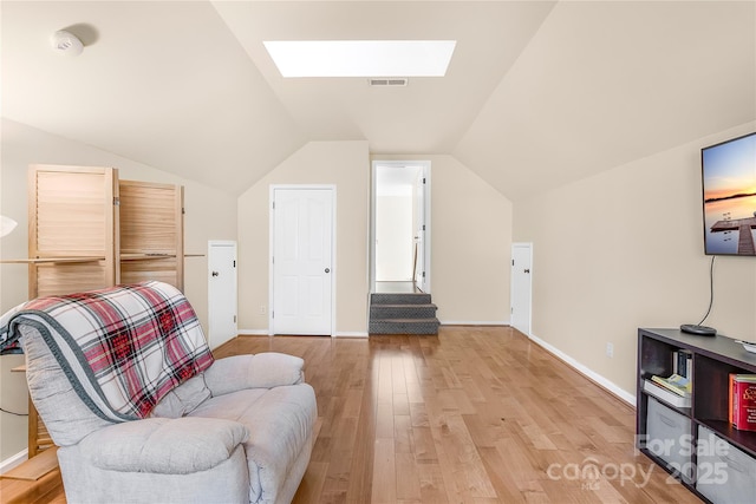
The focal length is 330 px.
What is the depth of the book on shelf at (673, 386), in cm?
188.5
